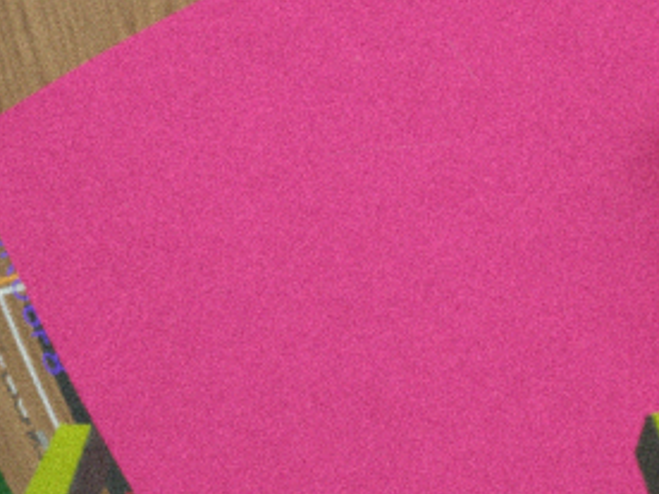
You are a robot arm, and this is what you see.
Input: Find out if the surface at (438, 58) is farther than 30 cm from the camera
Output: Nope
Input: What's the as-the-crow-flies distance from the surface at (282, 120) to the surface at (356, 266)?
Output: 5.0 cm
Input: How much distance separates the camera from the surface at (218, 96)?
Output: 21.8 cm
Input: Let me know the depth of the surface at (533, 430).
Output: 22.5 cm
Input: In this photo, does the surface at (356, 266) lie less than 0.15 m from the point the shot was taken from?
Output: Nope
